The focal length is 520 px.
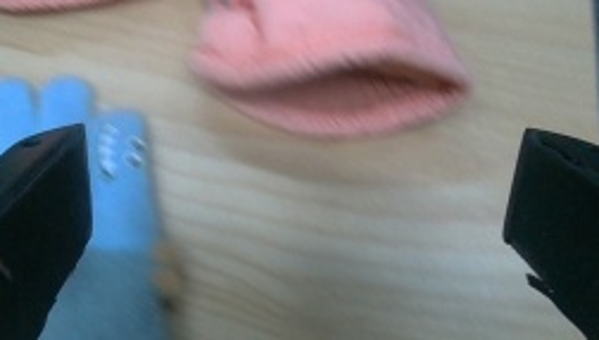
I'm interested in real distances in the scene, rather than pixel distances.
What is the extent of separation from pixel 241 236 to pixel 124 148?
54 millimetres

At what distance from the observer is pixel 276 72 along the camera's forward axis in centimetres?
16.9

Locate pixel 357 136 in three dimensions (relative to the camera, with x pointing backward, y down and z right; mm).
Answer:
(-205, -13, 22)

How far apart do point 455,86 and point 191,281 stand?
11.8cm

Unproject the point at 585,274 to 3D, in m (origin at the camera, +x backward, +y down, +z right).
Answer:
(-0.081, 0.015, 0.041)

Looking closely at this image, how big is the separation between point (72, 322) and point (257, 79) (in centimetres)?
9.8

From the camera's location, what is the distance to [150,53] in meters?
0.216

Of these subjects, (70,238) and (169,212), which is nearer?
(70,238)

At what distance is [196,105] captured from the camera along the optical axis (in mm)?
206

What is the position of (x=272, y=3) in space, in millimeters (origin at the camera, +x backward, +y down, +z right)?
(-175, -58, -10)

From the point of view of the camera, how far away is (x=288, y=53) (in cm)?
16.8

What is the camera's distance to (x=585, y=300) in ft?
0.267

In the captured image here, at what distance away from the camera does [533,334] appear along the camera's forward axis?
0.581 ft

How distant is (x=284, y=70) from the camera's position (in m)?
0.168

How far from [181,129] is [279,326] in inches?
3.25

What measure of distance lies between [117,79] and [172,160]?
46 millimetres

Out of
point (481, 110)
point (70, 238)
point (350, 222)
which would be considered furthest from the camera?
point (481, 110)

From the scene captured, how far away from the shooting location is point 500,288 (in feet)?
0.599

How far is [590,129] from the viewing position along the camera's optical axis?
0.214m

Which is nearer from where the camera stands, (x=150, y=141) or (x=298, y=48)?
(x=298, y=48)

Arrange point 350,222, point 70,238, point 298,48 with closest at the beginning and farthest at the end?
point 70,238, point 298,48, point 350,222

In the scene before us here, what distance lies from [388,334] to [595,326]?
0.098 m

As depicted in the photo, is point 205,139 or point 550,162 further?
point 205,139
